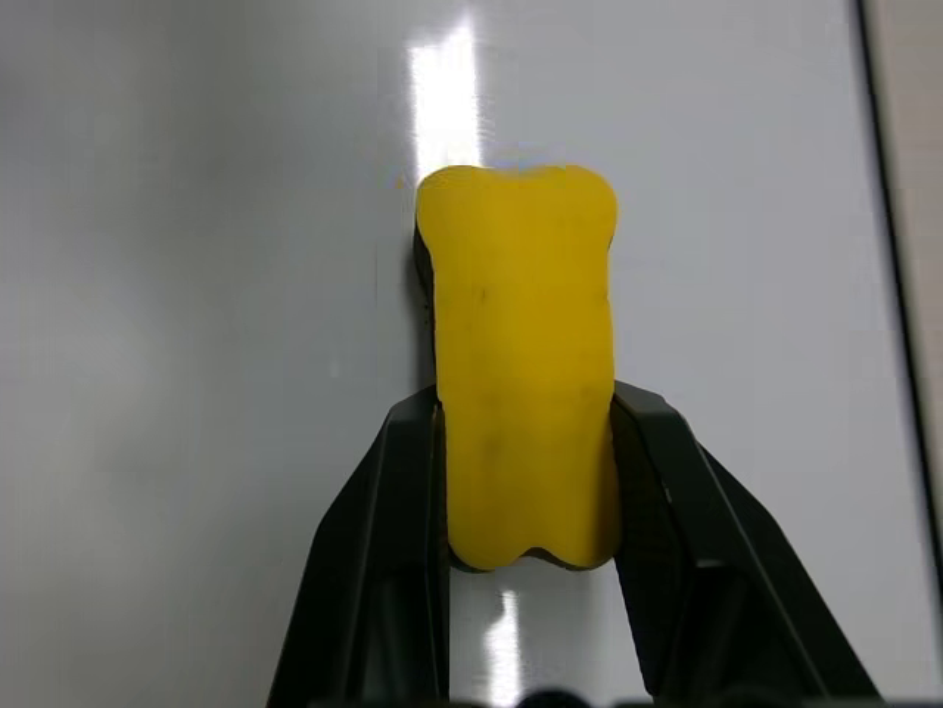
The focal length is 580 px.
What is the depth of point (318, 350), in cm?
11.0
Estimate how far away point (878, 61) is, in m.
0.144
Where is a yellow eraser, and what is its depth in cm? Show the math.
Pixel: (516, 242)
Opposite edges: (516, 171), (520, 554)
Span in pixels = √((520 - 516)² + (554 - 171)²) = 383 px
Actual span ≈ 6.1 cm
Distance = focal length × actual span / span in pixels = 580 × 6.1 / 383 = 9.2 cm
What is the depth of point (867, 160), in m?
0.142
